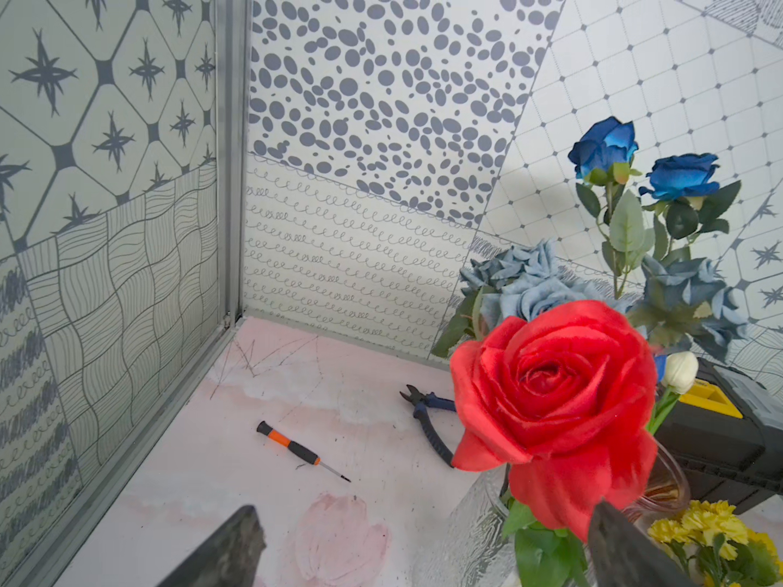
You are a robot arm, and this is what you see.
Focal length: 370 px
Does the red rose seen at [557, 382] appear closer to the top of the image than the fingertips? Yes.
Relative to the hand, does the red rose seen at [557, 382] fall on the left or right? Right.
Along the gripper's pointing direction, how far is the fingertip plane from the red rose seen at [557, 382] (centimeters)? 5.4cm.
